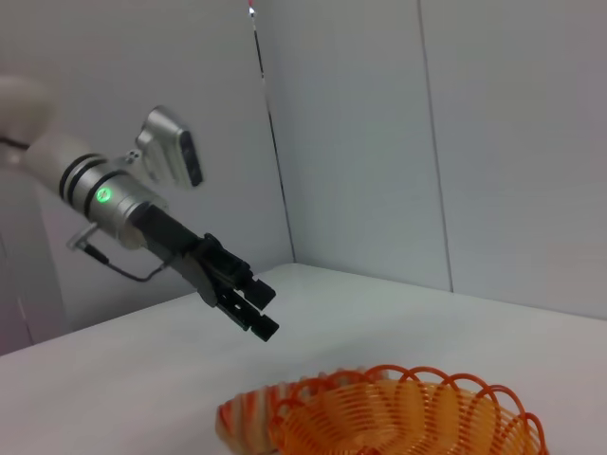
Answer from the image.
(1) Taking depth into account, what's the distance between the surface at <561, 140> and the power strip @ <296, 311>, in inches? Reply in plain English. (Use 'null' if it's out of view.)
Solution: null
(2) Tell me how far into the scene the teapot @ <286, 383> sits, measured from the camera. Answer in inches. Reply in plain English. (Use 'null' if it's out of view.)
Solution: null
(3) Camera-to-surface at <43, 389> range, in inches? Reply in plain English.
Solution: It's roughly 26.2 inches from the lens.
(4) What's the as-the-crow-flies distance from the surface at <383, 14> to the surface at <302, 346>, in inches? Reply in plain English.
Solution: About 16.6 inches, straight-line.
